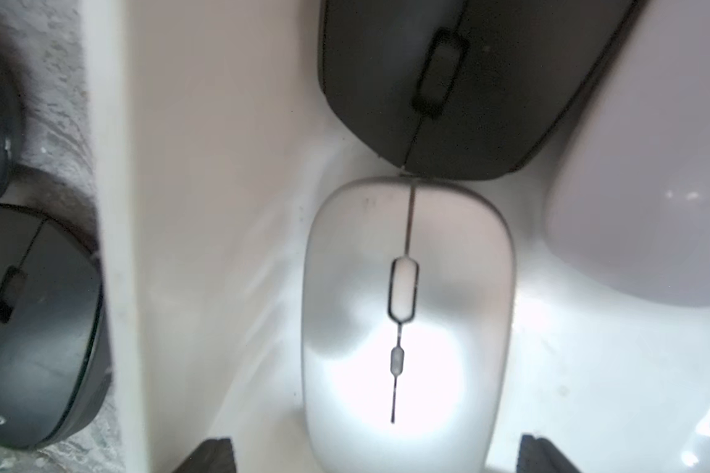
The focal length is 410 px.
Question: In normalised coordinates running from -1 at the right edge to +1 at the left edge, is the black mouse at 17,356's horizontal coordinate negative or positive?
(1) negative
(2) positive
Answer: (2)

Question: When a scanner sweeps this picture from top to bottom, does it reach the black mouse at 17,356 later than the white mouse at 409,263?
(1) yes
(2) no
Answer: (1)

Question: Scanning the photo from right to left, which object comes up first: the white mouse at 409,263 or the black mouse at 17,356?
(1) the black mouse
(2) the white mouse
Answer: (2)

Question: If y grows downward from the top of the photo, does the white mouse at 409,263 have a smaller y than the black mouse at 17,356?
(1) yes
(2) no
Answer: (1)

